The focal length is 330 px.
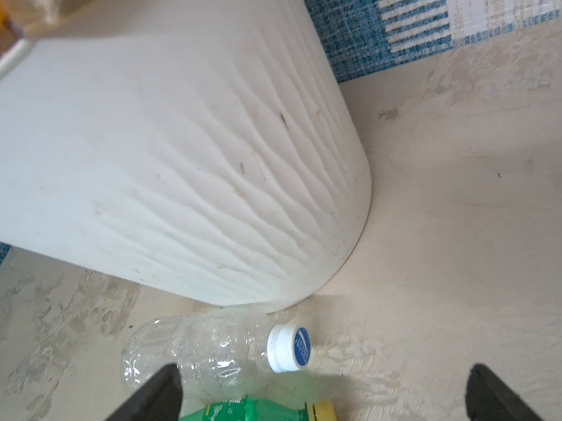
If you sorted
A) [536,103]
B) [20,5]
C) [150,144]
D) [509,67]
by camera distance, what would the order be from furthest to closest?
[509,67] > [536,103] > [150,144] > [20,5]

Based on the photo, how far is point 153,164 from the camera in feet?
0.488

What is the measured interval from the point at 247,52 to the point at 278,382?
9.33 inches

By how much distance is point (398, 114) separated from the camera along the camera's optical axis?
331 mm

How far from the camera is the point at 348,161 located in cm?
25.1

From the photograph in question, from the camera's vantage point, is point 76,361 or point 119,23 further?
point 76,361

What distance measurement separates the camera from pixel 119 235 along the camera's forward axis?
0.173m

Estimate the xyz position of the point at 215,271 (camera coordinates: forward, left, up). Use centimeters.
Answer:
(22.1, 4.0, -3.6)

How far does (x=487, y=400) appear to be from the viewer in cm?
7.8

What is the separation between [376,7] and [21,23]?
33.9 centimetres

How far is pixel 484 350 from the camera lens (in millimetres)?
204

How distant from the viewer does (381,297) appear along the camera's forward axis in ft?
0.847

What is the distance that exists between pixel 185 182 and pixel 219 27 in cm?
6.5

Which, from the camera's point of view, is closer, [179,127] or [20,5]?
[20,5]

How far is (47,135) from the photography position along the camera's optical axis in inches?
4.93

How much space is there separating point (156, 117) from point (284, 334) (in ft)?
0.548

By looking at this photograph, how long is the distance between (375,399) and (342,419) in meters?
0.028

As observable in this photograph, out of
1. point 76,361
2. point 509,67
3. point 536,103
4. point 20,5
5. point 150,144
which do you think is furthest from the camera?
point 76,361

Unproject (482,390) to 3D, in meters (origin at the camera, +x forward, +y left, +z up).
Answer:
(0.080, -0.053, -0.044)

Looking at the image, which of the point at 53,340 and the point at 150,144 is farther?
the point at 53,340

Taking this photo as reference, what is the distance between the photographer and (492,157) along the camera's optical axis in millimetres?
256

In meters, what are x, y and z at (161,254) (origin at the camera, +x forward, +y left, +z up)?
(0.193, 0.064, -0.022)
